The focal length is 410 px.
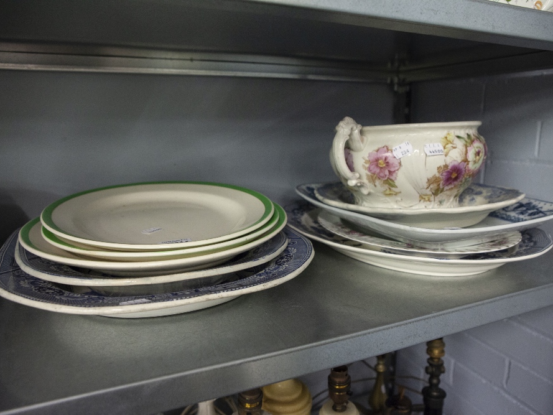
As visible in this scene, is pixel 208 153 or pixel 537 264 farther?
pixel 208 153

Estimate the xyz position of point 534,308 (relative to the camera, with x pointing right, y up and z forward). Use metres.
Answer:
(0.30, -0.12, 0.47)

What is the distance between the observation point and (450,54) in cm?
77

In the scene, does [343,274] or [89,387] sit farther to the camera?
[343,274]

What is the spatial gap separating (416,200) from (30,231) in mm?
455

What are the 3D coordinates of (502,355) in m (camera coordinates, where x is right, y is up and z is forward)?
(0.43, -0.28, 0.76)

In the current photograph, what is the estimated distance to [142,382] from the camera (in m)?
0.31

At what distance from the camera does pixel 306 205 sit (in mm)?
708

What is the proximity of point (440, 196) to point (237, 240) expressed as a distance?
29 cm

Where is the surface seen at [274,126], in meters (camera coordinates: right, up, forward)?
(0.00, 0.16, 0.78)

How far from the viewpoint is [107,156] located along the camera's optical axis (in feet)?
2.21

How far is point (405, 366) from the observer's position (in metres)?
1.01

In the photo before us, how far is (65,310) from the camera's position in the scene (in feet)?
1.08

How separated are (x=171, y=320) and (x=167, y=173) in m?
0.37

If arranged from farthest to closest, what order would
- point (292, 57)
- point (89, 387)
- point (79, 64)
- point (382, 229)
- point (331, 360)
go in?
point (292, 57)
point (79, 64)
point (382, 229)
point (331, 360)
point (89, 387)

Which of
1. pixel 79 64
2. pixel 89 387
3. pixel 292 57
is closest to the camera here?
pixel 89 387

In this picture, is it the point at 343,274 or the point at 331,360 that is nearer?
the point at 331,360

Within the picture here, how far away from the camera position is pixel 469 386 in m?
0.83

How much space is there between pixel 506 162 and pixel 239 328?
586 mm

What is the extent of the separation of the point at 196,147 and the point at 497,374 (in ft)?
2.32

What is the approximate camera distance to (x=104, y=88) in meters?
0.65

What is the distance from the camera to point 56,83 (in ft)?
2.05

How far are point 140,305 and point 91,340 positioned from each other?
8cm
